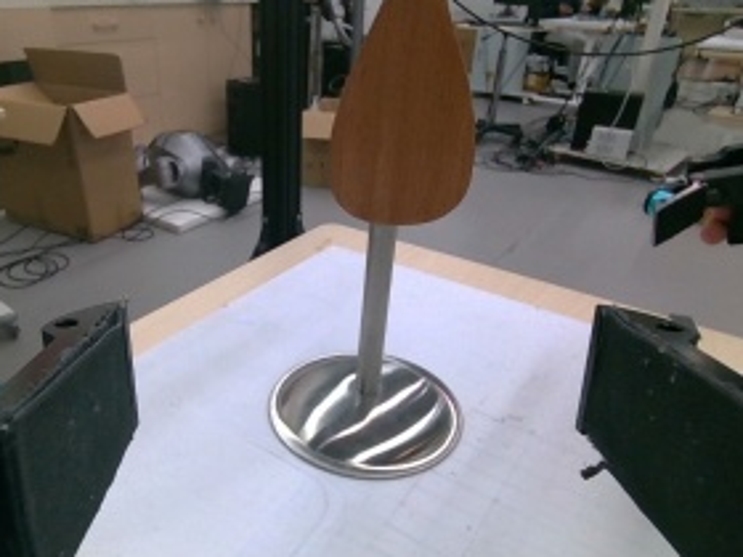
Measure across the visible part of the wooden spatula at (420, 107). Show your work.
True span ≈ 6.4 cm
Edge pixels: (340, 107), (471, 107)
Span in the image = 471 - 340 = 131 px
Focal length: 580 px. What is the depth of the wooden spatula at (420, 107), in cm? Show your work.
Depth = focal length * true span / span in the image = 580 * 6.4 / 131 = 28.3 cm
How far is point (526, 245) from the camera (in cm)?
233.7
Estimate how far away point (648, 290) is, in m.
2.006
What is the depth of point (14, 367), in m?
1.541
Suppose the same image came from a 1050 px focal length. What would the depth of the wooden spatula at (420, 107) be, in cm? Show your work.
Depth = focal length * true span / span in the image = 1050 * 6.4 / 131 = 51.3 cm
